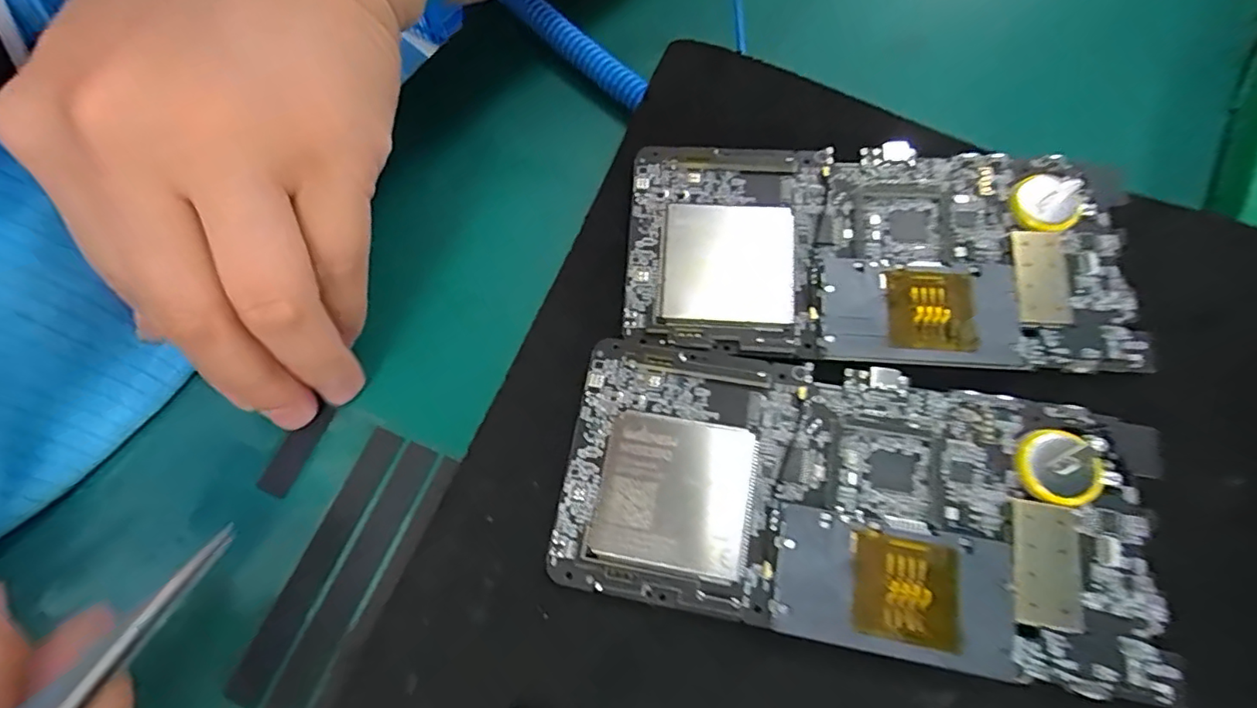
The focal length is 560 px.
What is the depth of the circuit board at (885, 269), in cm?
17.6
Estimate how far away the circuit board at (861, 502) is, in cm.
15.1
